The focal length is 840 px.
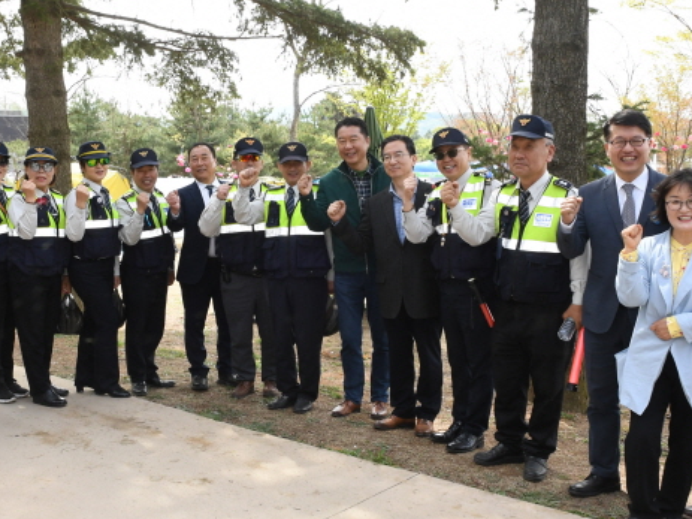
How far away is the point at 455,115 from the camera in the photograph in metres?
19.2

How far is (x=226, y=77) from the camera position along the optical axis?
1132 cm

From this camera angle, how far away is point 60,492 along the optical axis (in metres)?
4.43

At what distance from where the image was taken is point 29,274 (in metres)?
6.11

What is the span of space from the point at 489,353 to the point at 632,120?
5.37 feet

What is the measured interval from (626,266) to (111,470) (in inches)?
119

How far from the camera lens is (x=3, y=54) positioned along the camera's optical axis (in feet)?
40.9

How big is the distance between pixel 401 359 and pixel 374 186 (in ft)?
4.14

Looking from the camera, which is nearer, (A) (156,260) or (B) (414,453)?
(B) (414,453)

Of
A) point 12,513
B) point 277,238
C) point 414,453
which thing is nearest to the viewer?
point 12,513

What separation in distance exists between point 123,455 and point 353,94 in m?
22.2

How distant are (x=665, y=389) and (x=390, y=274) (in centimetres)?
210

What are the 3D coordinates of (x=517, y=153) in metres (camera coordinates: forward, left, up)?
(4.81, -0.98, 0.60)

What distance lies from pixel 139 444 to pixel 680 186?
3481 mm

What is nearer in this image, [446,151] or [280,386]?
[446,151]

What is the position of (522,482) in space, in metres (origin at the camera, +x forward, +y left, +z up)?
(4.72, -0.99, -1.25)

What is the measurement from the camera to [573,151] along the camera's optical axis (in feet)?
21.8

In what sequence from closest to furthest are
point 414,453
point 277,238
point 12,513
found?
point 12,513, point 414,453, point 277,238

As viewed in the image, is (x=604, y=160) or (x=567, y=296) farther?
(x=604, y=160)

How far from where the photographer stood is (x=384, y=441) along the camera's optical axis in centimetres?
546

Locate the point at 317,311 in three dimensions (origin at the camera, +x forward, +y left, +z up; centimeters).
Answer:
(617, 21, -38)

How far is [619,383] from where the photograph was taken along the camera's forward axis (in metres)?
4.16

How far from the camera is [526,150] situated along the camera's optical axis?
4.79 m
